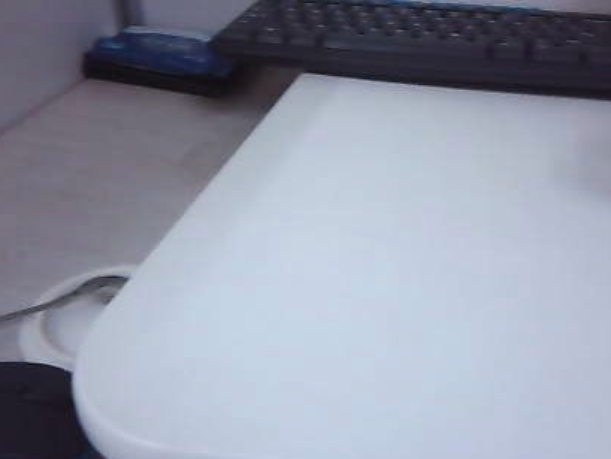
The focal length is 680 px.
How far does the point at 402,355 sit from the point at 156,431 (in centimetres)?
9.1

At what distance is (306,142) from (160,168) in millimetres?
133

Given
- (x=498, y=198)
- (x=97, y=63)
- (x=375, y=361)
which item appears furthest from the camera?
(x=97, y=63)

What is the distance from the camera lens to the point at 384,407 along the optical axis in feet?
0.736

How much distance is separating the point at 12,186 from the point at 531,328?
1.165 ft

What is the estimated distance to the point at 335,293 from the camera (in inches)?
10.88

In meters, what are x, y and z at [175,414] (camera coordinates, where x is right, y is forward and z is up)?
(-0.043, 0.222, -0.061)

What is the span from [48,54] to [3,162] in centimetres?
12.2

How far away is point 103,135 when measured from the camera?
1.729 feet

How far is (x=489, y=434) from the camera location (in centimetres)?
21.5

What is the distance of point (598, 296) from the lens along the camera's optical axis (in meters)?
0.275

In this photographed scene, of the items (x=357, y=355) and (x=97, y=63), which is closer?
(x=357, y=355)

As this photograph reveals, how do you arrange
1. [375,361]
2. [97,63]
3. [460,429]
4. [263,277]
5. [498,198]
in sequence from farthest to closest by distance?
[97,63] → [498,198] → [263,277] → [375,361] → [460,429]

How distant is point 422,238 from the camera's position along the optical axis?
0.311m

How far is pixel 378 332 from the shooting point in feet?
0.841

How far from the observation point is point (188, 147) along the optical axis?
1.663 feet

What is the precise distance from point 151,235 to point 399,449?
0.242m

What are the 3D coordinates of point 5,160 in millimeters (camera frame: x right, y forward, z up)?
(-214, 492, 49)

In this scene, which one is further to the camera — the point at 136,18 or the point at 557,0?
the point at 136,18

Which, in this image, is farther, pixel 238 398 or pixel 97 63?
pixel 97 63

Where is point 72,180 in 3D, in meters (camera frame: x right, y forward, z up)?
(-0.158, 0.467, 0.033)

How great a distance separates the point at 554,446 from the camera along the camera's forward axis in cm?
21.1

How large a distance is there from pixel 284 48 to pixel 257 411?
31.7 cm
